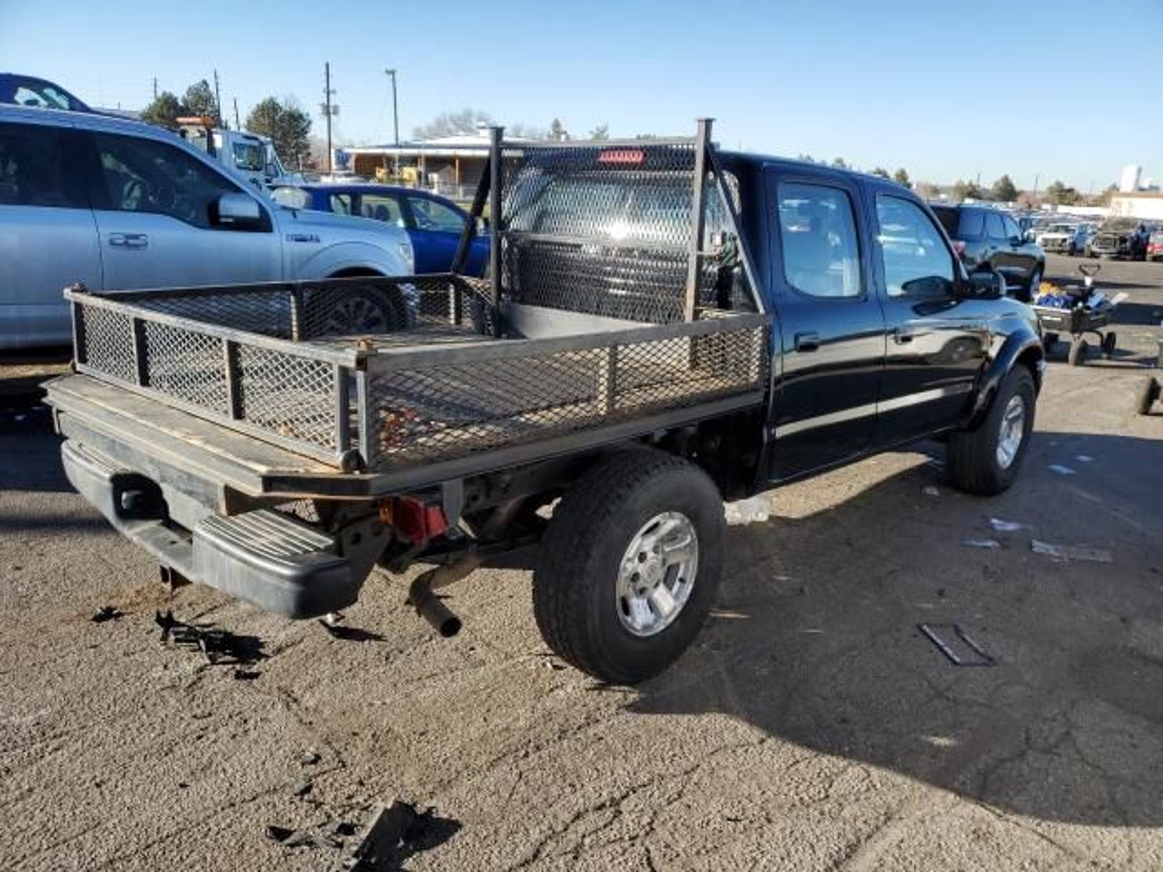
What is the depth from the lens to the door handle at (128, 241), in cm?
632.4
